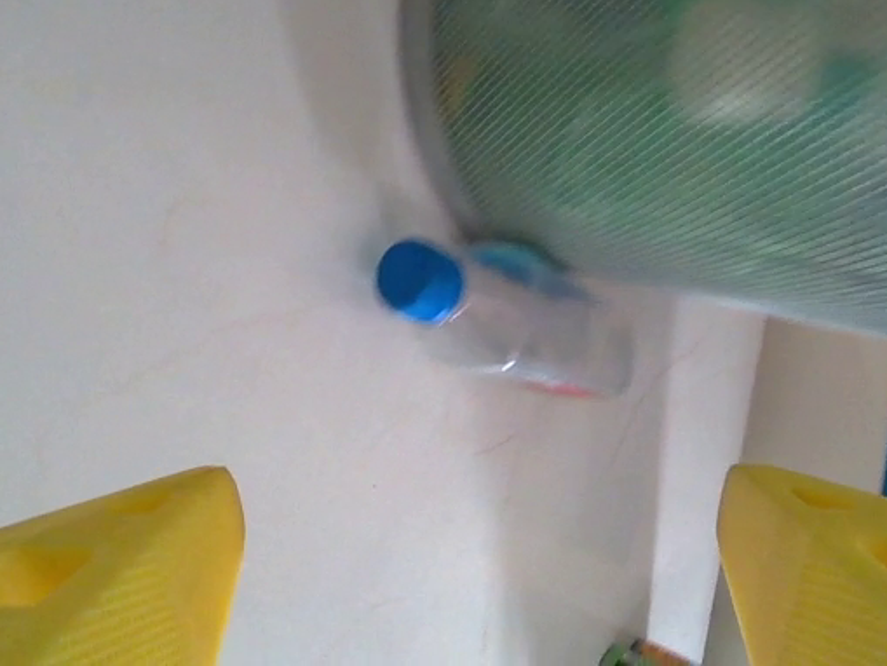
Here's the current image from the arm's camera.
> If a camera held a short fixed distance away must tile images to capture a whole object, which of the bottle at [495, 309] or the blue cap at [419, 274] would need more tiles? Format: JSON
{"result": "the bottle"}
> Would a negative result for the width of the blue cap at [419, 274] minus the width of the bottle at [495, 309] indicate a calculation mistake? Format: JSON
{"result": "no"}
